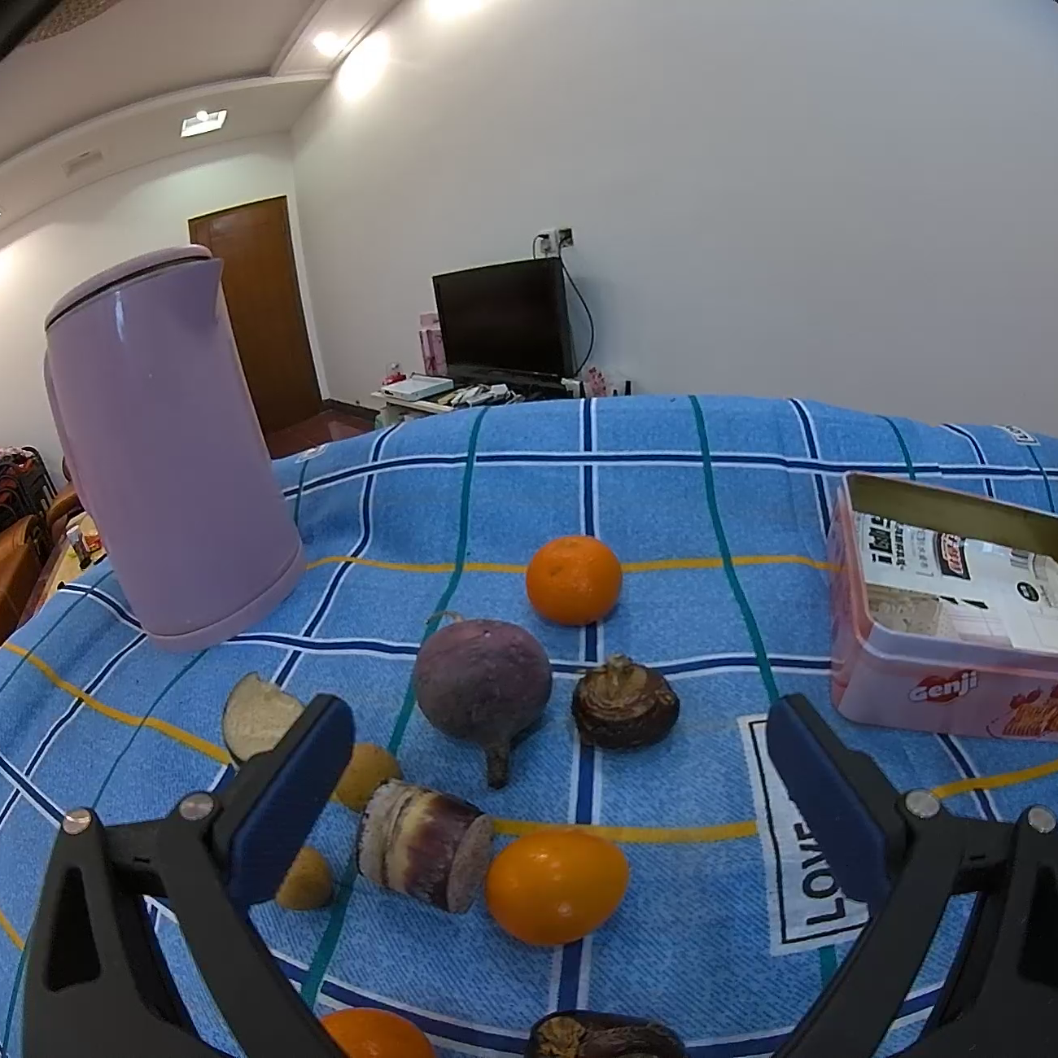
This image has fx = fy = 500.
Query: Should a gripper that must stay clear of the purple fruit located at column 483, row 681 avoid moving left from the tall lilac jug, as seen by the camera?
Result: no
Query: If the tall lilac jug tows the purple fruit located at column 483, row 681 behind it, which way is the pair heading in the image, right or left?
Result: left
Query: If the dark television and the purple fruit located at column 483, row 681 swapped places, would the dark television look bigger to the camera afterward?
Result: yes
